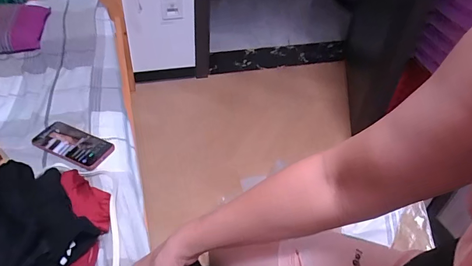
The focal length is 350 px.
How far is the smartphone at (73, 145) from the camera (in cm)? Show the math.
Edge pixels: (42, 130), (105, 158)
Actual size across the line of sight ≈ 14.6 cm
Size in the image = √((105 − 42)² + (158 − 130)²) = 69 px
Depth = focal length × actual size ÷ size in the image = 350 × 14.6 ÷ 69 = 74.1 cm
